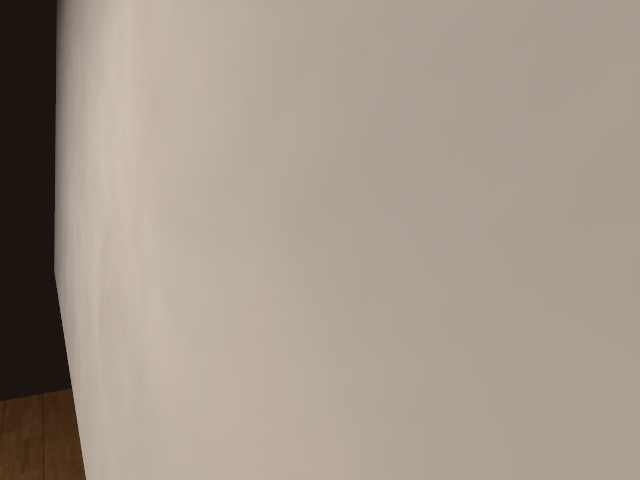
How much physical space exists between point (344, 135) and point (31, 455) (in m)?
3.259

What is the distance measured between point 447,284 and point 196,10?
0.304m

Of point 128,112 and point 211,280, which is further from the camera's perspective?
point 128,112

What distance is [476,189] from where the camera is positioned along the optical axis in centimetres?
11.4

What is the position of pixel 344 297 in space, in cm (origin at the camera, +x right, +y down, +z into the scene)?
(1.0, 2.3, 16.3)

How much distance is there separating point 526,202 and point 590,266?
0.021 metres

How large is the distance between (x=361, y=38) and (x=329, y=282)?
0.097 m

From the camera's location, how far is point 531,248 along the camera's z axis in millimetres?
101

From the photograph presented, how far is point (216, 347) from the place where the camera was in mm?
279

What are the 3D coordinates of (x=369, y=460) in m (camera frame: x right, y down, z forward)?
(0.018, 0.082, 0.150)

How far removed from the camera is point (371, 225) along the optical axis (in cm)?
15.0

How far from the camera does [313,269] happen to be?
18.1 centimetres

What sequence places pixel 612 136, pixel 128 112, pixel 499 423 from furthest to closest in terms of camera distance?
pixel 128 112, pixel 499 423, pixel 612 136

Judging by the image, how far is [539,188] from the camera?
0.328ft

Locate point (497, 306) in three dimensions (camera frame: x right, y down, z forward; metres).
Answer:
(0.048, 0.018, 0.109)

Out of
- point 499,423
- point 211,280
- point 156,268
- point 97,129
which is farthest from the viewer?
point 97,129

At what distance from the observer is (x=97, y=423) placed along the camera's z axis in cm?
81.7

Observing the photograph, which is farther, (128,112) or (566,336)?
(128,112)

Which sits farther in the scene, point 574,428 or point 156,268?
point 156,268

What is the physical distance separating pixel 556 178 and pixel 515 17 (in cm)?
4.4

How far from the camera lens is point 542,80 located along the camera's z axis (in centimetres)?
9.9

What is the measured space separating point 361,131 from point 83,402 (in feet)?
3.935

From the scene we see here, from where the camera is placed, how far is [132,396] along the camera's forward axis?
20.51 inches
